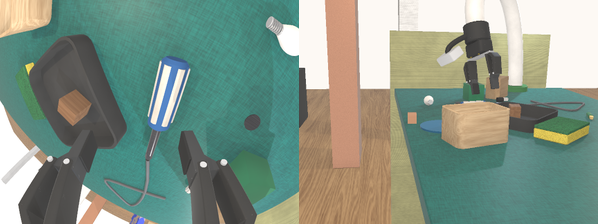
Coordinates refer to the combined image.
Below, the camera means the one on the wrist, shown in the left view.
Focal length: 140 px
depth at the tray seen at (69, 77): 17.3 cm
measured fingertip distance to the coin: 12.2 cm
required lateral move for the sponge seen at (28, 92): left
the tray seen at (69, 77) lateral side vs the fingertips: left
